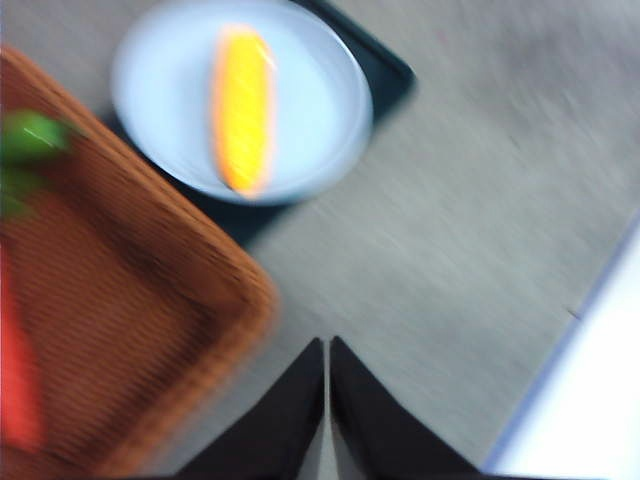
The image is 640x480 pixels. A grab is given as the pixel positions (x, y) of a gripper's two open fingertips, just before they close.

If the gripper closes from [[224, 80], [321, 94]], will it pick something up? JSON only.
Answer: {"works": false, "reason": "finger_hits_object"}

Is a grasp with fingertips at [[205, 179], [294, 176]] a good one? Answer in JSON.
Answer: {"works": false, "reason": "slips"}

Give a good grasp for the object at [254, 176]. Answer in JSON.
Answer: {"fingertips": [[201, 112], [282, 102]]}

